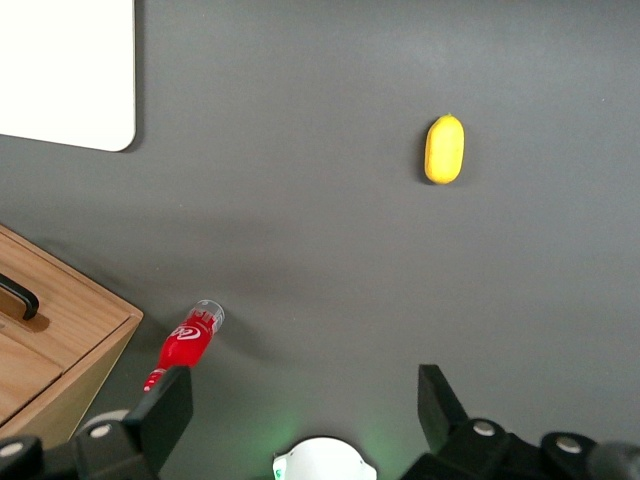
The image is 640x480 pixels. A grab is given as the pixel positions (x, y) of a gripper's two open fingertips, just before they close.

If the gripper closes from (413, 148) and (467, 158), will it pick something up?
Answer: Yes

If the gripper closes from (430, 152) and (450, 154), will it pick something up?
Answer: No

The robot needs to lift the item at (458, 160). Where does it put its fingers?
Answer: [[416, 149], [465, 149]]

